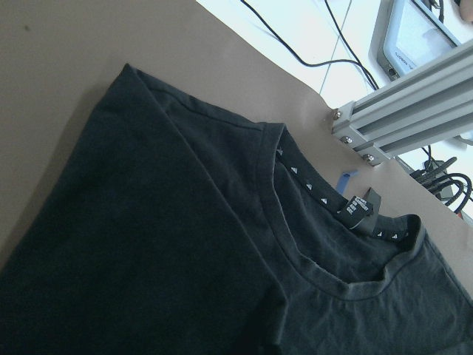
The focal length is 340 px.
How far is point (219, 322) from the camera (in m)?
0.226
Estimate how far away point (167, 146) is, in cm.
24.3
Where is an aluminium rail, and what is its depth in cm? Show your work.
Position in the image: (403, 103)
Opposite edges: (398, 79), (432, 143)
Size in pixels = sqrt((432 - 398)**2 + (143 - 79)**2) = 72 px
Actual size ~ 6.4 cm
Distance from the camera = focal length * actual size / size in pixels = 340 * 6.4 / 72 = 30.2 cm
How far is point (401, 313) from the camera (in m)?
0.325
